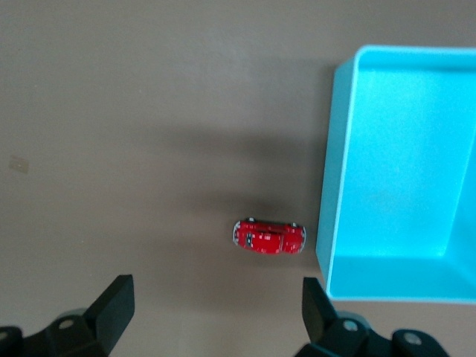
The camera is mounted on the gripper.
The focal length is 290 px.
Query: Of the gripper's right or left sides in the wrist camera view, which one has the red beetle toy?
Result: right
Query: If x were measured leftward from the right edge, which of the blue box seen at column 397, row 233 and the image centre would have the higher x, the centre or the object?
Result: the centre
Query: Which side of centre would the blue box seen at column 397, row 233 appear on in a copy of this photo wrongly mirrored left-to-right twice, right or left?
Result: right
